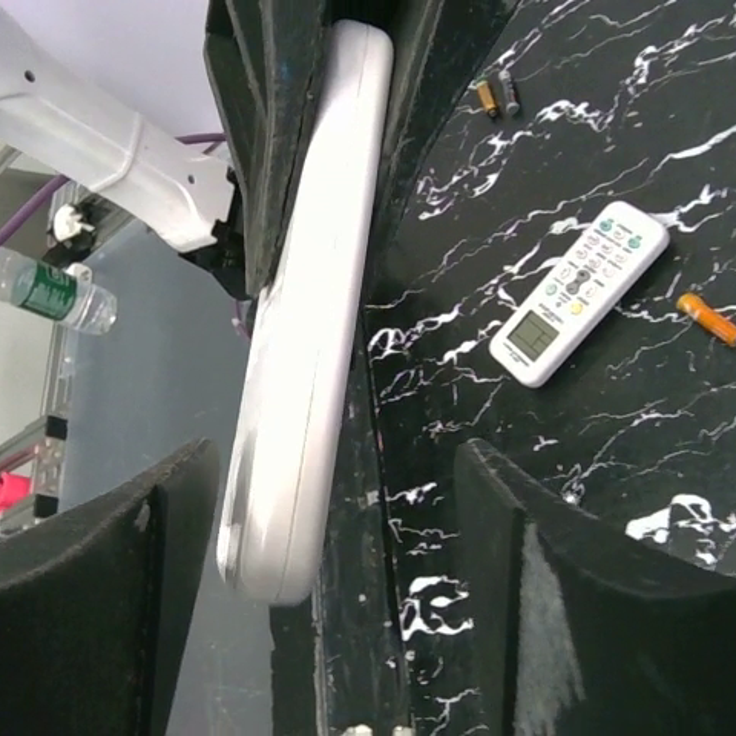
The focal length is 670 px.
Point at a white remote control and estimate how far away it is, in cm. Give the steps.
Location: (621, 244)
Opposite edges: (509, 368), (647, 215)
Span in pixels = √((647 − 509)² + (368 − 215)²) = 206 px
Actual span ≈ 12.9 cm
Depth = focal length × actual span / span in pixels = 670 × 12.9 / 206 = 42.0 cm
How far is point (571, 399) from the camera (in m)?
0.434
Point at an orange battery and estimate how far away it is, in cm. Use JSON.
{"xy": [693, 307], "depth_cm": 39.2}
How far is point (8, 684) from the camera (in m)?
0.061
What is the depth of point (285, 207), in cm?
14.9
